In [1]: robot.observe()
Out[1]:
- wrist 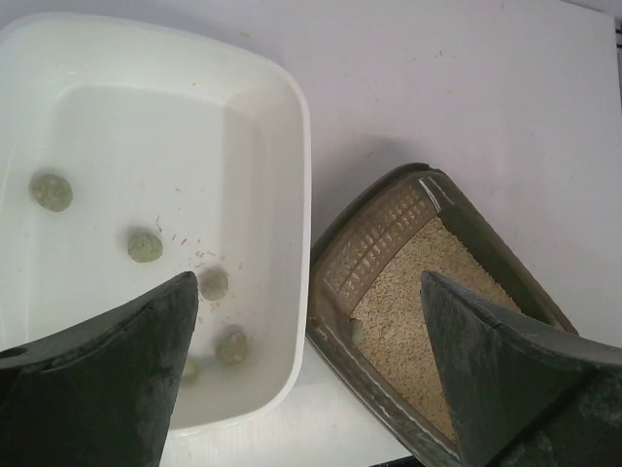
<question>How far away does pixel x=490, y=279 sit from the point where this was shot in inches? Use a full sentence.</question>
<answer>The camera is separated from pixel x=490, y=279 by 20.6 inches.</answer>
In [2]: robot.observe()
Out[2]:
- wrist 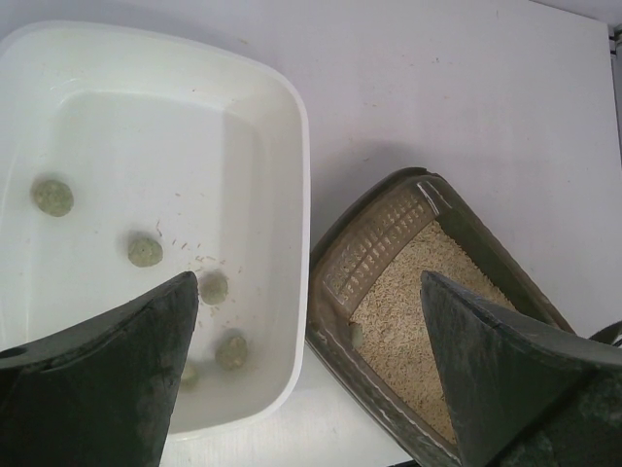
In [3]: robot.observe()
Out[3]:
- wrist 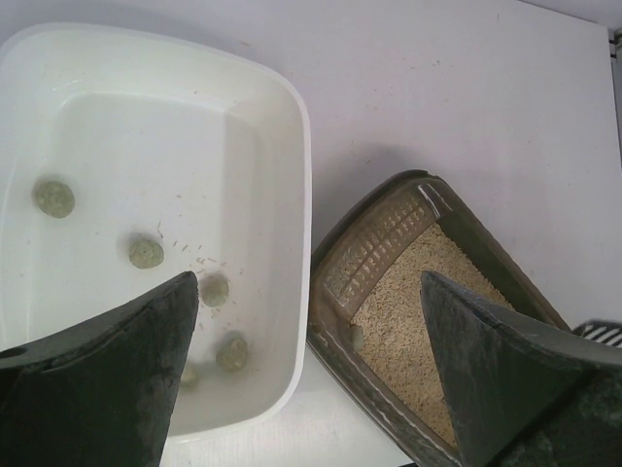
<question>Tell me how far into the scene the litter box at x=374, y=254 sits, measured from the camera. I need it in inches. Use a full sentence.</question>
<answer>Relative to the camera, the litter box at x=374, y=254 sits at a depth of 16.3 inches.</answer>
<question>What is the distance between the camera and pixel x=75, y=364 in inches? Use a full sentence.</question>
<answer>As far as I can tell, pixel x=75, y=364 is 2.9 inches from the camera.</answer>
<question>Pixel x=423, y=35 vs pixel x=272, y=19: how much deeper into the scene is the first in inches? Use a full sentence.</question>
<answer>Relative to pixel x=272, y=19, pixel x=423, y=35 is further back by 3.4 inches.</answer>
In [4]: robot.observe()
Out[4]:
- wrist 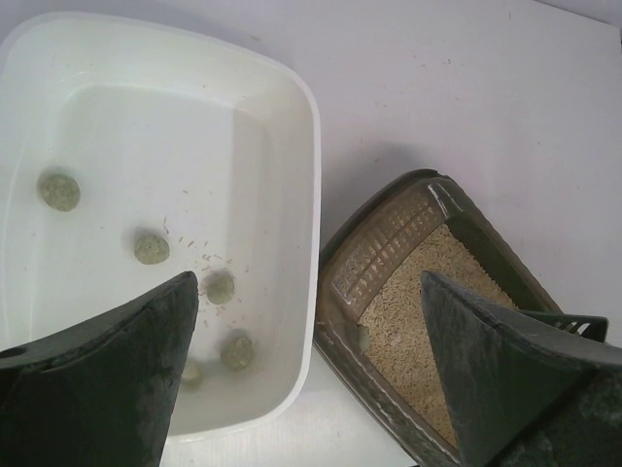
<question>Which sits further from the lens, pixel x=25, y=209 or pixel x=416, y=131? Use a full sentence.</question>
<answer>Between pixel x=416, y=131 and pixel x=25, y=209, the greater distance from the camera belongs to pixel x=416, y=131.</answer>
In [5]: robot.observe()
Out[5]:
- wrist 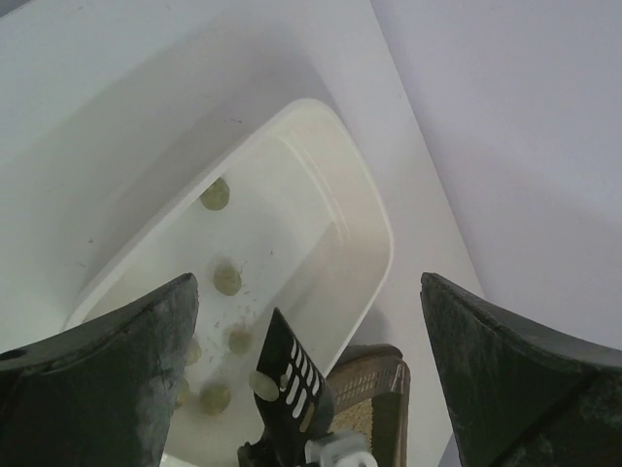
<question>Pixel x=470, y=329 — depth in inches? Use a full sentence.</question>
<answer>The distance from the camera to pixel x=470, y=329 comes out to 4.0 inches.</answer>
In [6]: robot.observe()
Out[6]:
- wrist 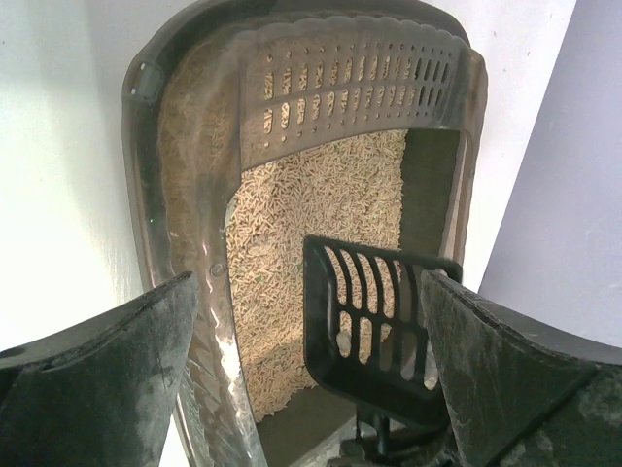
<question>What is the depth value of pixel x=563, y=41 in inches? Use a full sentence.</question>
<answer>Along the camera's viewing axis, pixel x=563, y=41 is 20.7 inches out.</answer>
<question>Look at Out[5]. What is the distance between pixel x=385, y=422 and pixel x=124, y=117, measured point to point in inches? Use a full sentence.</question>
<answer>The Euclidean distance from pixel x=385, y=422 to pixel x=124, y=117 measures 23.1 inches.</answer>
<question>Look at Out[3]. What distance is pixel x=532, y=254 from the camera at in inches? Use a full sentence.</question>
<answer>The distance between the lens and pixel x=532, y=254 is 23.5 inches.</answer>
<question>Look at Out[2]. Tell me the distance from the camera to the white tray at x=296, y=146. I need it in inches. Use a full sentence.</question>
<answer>The white tray at x=296, y=146 is at a depth of 15.5 inches.</answer>
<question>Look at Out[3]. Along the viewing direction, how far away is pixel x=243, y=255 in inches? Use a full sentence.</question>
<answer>Relative to the camera, pixel x=243, y=255 sits at a depth of 16.9 inches.</answer>
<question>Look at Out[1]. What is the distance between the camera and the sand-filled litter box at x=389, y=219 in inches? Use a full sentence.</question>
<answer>The depth of the sand-filled litter box at x=389, y=219 is 16.5 inches.</answer>
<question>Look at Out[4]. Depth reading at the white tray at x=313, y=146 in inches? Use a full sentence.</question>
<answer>The z-distance from the camera to the white tray at x=313, y=146 is 14.9 inches.</answer>
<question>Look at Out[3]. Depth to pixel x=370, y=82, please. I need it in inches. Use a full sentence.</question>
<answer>Relative to the camera, pixel x=370, y=82 sits at a depth of 20.4 inches.</answer>
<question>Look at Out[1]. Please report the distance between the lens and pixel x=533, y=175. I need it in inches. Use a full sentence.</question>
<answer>As far as I can tell, pixel x=533, y=175 is 23.9 inches from the camera.</answer>
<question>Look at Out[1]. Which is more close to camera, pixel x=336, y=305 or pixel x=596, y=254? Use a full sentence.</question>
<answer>Between pixel x=336, y=305 and pixel x=596, y=254, the lens is nearest to pixel x=336, y=305.</answer>
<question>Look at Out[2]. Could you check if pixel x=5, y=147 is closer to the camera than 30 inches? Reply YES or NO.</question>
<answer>YES</answer>
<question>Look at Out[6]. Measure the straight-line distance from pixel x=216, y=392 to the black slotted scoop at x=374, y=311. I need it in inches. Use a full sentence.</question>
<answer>Pixel x=216, y=392 and the black slotted scoop at x=374, y=311 sit about 4.1 inches from each other.</answer>
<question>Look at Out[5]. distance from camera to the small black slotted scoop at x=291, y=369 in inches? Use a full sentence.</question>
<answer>The z-distance from the camera to the small black slotted scoop at x=291, y=369 is 12.2 inches.</answer>
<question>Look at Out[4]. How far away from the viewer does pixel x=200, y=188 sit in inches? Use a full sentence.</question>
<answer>Pixel x=200, y=188 is at a depth of 16.2 inches.</answer>
